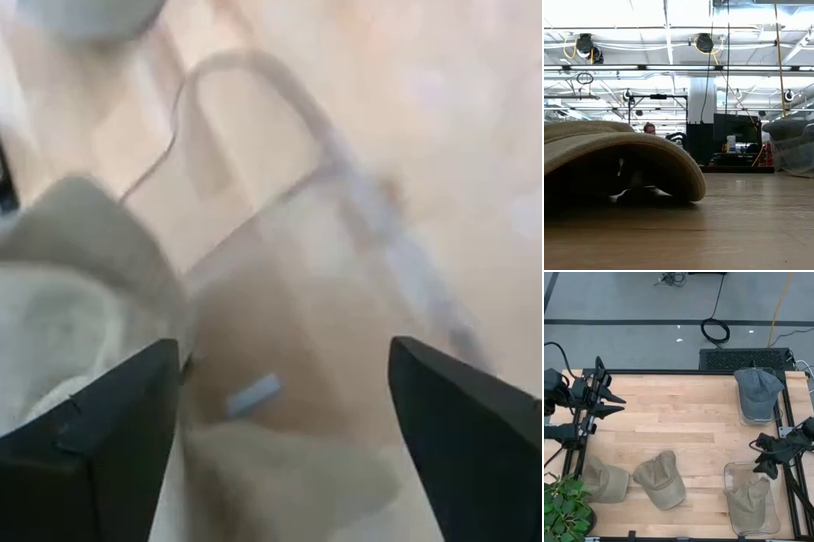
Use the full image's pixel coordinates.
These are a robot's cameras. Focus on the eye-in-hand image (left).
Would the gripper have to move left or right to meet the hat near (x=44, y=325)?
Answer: left
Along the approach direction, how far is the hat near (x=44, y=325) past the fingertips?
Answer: 0.080 metres
